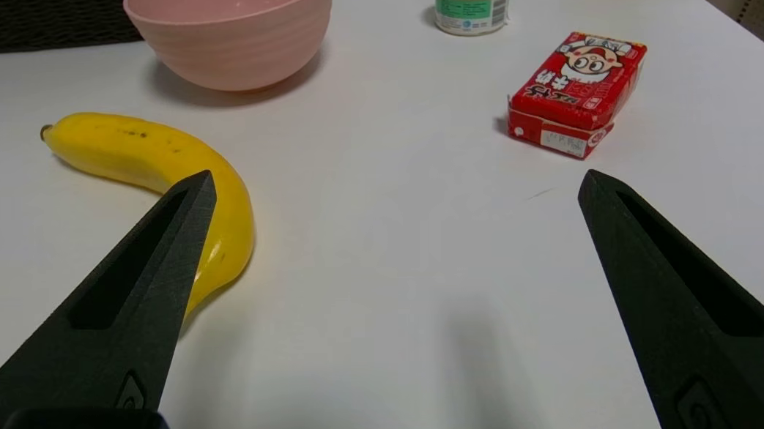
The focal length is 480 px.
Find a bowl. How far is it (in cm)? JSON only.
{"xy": [209, 40], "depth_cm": 29.8}
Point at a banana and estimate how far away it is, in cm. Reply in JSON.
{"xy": [131, 150], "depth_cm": 26.5}
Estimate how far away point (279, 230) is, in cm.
26.1
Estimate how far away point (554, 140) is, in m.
0.279
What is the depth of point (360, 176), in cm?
28.7
